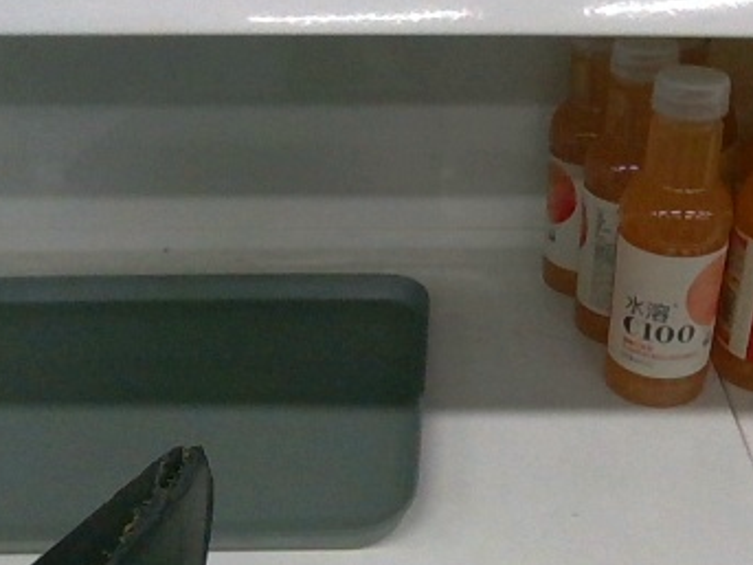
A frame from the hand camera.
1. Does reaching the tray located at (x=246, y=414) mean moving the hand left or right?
left
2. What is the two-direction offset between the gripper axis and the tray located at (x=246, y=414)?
14.9 centimeters to the left, then 25.8 centimeters down
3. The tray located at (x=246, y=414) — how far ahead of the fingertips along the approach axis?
32.0 centimeters
